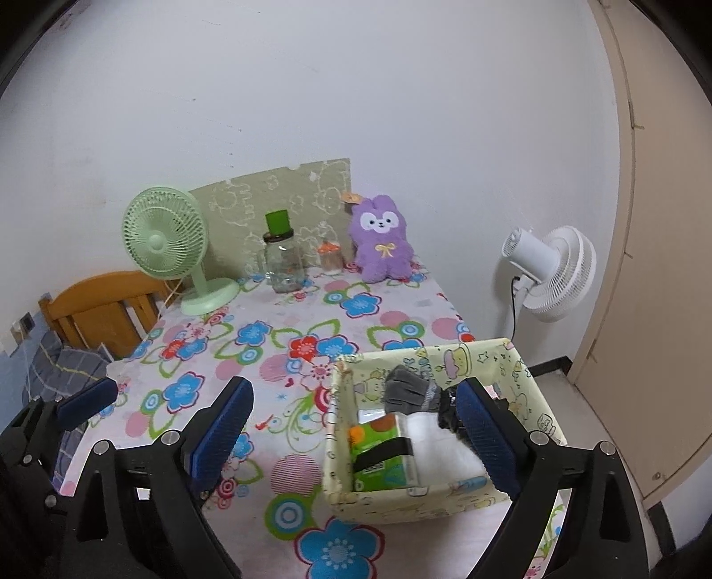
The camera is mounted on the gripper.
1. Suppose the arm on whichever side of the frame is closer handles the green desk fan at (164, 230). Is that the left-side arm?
Yes
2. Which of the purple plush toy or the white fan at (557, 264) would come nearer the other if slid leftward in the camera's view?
The white fan
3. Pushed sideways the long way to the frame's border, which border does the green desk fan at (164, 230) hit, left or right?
Right
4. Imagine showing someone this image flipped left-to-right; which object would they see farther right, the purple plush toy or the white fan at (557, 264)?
The purple plush toy
